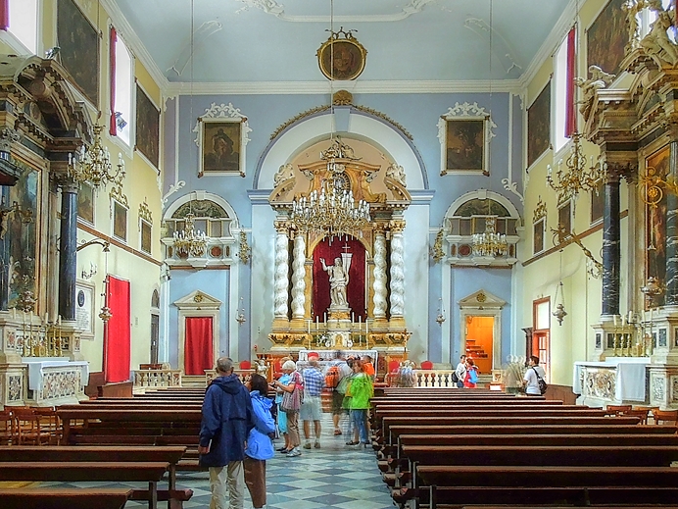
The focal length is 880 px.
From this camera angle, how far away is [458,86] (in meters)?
24.4

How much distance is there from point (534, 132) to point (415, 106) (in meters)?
3.49

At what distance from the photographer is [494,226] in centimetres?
2384

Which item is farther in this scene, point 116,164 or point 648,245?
point 116,164

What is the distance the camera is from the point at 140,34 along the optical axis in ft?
69.3

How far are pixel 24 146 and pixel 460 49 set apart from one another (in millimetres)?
13630

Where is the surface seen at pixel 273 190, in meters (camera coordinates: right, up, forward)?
(-1.77, 1.73, 23.86)

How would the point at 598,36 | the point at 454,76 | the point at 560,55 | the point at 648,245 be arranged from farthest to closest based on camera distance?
the point at 454,76 → the point at 560,55 → the point at 598,36 → the point at 648,245

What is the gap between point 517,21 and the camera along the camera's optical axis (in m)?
21.5

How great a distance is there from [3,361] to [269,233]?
12.8m

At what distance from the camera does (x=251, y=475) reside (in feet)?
24.5

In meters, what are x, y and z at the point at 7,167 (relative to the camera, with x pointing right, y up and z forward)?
(-3.96, 1.04, 10.46)

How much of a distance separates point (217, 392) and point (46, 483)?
3119 mm

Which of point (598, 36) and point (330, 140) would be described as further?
point (330, 140)

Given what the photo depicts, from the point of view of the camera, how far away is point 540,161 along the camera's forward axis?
21.9 meters

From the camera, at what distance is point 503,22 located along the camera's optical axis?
72.3 ft

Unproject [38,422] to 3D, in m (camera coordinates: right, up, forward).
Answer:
(-3.36, -1.88, 9.83)

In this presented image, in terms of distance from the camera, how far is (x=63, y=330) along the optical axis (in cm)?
1463

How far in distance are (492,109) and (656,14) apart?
11.9 m

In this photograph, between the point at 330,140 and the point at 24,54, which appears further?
the point at 330,140

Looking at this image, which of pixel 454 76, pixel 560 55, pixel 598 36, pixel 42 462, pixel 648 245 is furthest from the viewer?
pixel 454 76

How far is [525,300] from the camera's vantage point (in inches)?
925

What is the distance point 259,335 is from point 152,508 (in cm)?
1872
